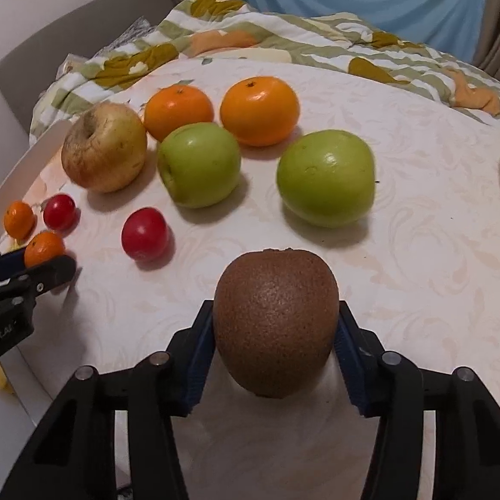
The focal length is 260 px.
A gripper closing on the kiwi at pixel 276,303 needs an opening of about 0.05 meters.
